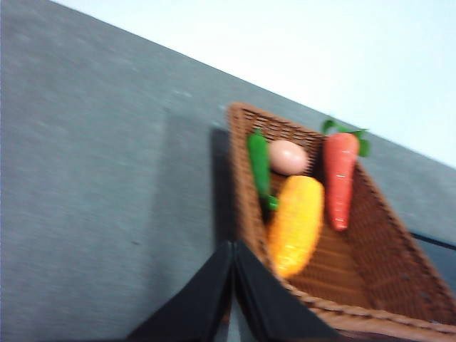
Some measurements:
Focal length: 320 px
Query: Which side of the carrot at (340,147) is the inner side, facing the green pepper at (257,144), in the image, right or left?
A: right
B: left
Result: B
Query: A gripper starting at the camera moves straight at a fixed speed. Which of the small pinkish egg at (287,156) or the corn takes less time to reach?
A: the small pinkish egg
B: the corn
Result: B
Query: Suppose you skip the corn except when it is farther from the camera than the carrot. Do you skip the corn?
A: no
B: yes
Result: B
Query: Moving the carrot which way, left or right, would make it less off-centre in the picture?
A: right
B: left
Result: B
